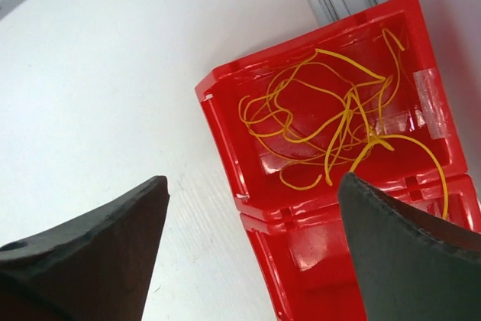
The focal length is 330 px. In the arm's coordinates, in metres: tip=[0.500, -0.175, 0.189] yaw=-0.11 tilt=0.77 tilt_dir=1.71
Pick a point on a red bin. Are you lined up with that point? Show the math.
Red bin: pixel (298, 261)
Going straight down, the gripper lands at: (296, 135)
Gap right in the picture ≈ 0.004 m
Gap up in the picture ≈ -0.126 m
Picture right, in the arm's axes = (cos(yaw), sin(yaw)) = (cos(-0.11), sin(-0.11)) = (0.994, -0.110)
Picture up, in the arm's axes = (-sin(yaw), cos(yaw)) = (0.110, 0.994)
Move = gap right · picture right + gap up · picture up = 0.004 · (0.994, -0.110) + (-0.126) · (0.110, 0.994) = (-0.010, -0.126) m
New position = tip + move = (0.500, -0.175) + (-0.010, -0.126) = (0.490, -0.301) m
Distance to move = √((-0.010)² + (-0.126)²) = 0.126 m
Lined up (within 0.02 m)? 0.126 ≥ 0.02, so no
